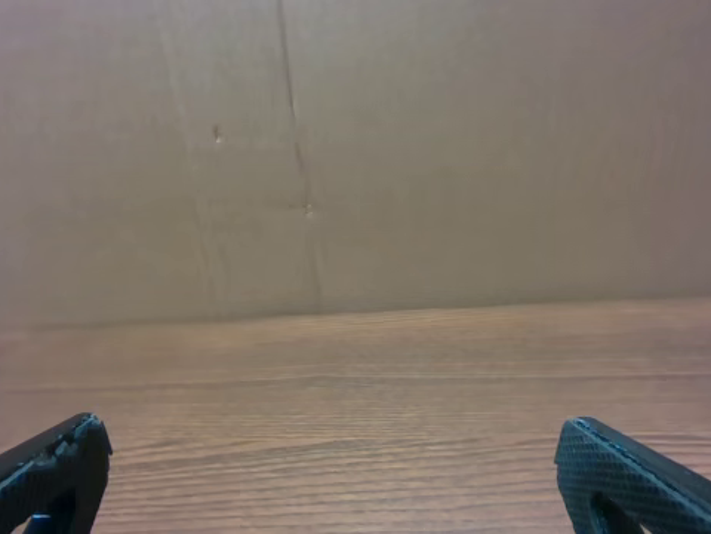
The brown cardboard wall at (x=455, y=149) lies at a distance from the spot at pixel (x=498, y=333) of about 229 mm.
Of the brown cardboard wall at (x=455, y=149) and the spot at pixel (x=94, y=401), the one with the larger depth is the brown cardboard wall at (x=455, y=149).
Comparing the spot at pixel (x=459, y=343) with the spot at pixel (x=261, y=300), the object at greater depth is the spot at pixel (x=261, y=300).
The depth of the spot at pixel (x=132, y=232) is 649 mm.
